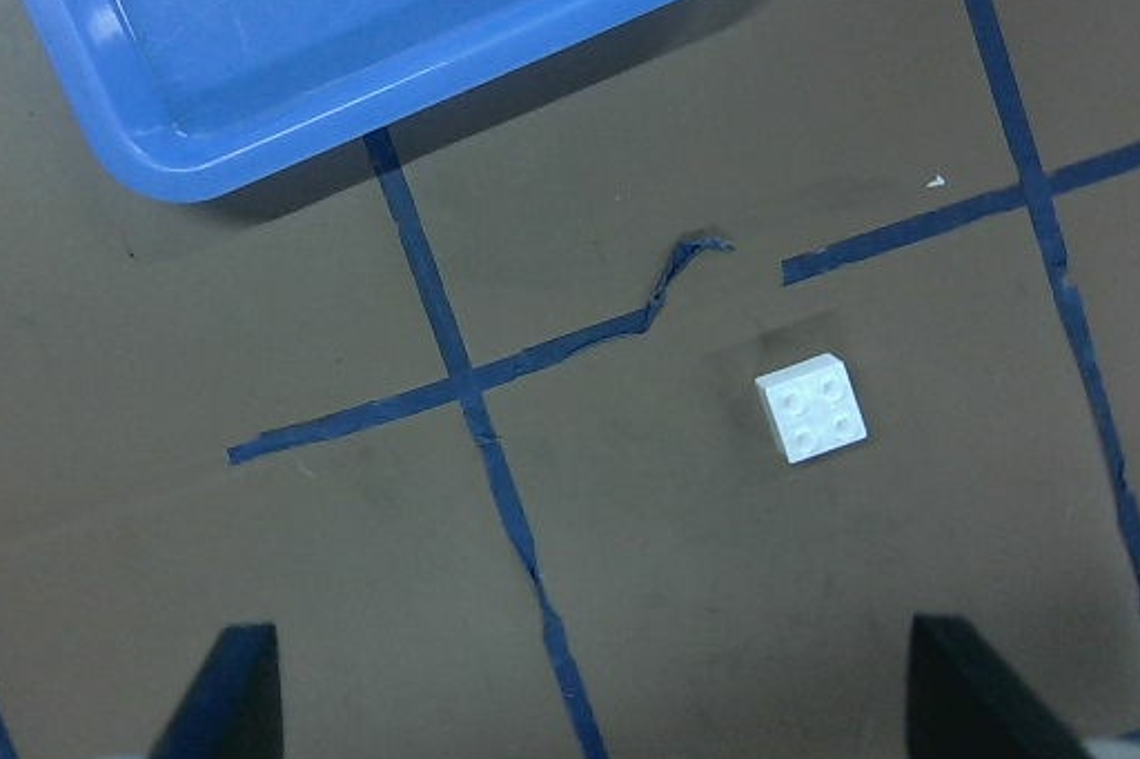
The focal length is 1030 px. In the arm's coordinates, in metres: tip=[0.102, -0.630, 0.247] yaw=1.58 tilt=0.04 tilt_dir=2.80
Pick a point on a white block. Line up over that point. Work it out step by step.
White block: at (807, 399)
Going straight down, the gripper lands at: (536, 386)
Offset right in the image ≈ 0.106 m
Offset up in the image ≈ -0.007 m
Image right, in the arm's axes = (cos(yaw), sin(yaw)) = (cos(1.58), sin(1.58)) = (-0.009, 1.000)
Image up, in the arm's axes = (-sin(yaw), cos(yaw)) = (-1.000, -0.009)
Move = offset right * image right + offset up * image up = 0.106 * (-0.009, 1.000) + (-0.007) * (-1.000, -0.009) = (0.006, 0.106) m
Goal = tip + move = (0.102, -0.630) + (0.006, 0.106) = (0.108, -0.524) m
Distance to move = sqrt(0.006^2 + 0.106^2) = 0.106 m
Lined up before moving (within 0.02 m)? 0.106 >= 0.02, so no
